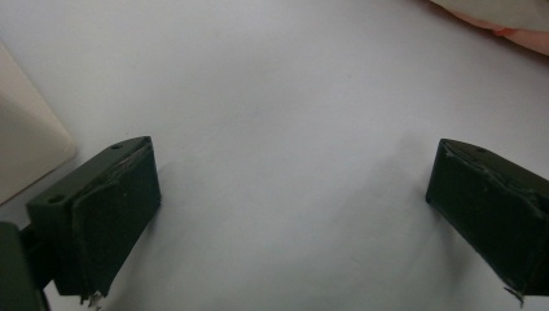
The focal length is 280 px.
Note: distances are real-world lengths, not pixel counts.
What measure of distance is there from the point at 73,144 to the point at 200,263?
0.189 feet

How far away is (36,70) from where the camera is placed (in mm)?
117

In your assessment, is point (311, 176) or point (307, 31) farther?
point (307, 31)

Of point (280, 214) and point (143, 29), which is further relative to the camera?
point (143, 29)

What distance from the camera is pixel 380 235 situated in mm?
95

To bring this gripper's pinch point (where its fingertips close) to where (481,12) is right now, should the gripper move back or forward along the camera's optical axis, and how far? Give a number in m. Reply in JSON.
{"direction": "forward", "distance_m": 0.021}

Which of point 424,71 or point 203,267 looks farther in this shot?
point 424,71

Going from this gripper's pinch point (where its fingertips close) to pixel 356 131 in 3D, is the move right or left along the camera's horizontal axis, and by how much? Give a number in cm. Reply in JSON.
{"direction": "right", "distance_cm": 2.2}

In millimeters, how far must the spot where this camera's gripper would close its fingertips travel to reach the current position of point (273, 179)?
16

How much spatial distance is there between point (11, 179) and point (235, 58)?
9.0 cm

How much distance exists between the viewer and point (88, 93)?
113 millimetres

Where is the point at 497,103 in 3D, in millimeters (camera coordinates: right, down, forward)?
(96, -23, 119)

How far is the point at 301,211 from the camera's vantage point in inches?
3.82

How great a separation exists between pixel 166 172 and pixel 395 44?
115 millimetres

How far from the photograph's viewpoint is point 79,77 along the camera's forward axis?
0.116m

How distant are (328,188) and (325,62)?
2.28 inches

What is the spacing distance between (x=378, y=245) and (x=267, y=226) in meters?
0.038

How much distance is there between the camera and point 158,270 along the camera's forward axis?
0.088 metres

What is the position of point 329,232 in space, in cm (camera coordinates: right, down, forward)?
(1.8, 2.6, 9.5)

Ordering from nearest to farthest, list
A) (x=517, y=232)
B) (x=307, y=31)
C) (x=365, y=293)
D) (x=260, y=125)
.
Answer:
(x=517, y=232) < (x=365, y=293) < (x=260, y=125) < (x=307, y=31)

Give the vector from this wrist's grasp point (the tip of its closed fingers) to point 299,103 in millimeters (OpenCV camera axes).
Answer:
(0, -23, 4)

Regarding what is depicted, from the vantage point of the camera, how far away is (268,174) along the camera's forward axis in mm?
102

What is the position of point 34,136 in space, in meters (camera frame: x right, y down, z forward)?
(-0.073, -0.006, 0.085)

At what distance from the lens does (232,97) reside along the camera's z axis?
115mm

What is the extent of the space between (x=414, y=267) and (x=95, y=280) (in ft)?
0.296

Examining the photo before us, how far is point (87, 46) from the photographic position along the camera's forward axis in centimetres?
12.3

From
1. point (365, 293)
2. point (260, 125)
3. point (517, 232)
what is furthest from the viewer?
point (260, 125)
